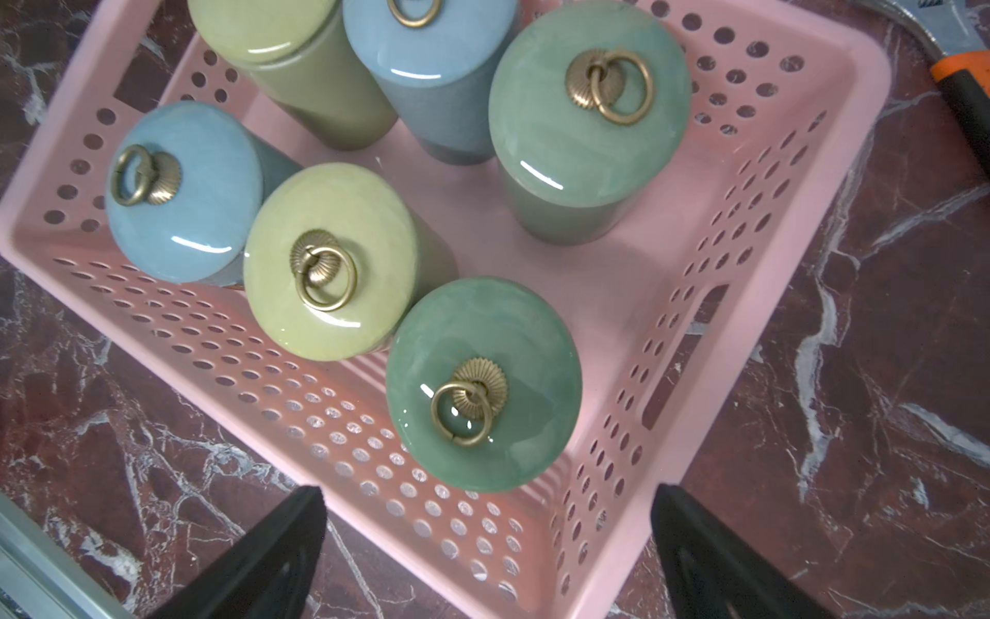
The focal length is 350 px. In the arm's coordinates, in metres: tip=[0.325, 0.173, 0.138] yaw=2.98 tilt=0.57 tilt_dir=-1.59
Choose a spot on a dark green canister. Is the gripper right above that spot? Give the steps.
Dark green canister: pixel (485, 383)
Spot straight below the gripper: (497, 460)
Offset right in the image: about -0.003 m
Offset up in the image: about 0.027 m
Image right, in the arm's axes = (cos(yaw), sin(yaw)) = (cos(2.98), sin(2.98)) = (-0.987, 0.161)
Image up, in the arm's axes = (-sin(yaw), cos(yaw)) = (-0.161, -0.987)
Move = offset right * image right + offset up * image up = -0.003 * (-0.987, 0.161) + 0.027 * (-0.161, -0.987) = (-0.001, -0.027) m
New position = tip + move = (0.325, 0.173) + (-0.001, -0.027) = (0.324, 0.146) m
Distance to move = sqrt((-0.001)^2 + (-0.027)^2) = 0.027 m
Lined up (within 0.02 m)? 0.027 >= 0.02, so no
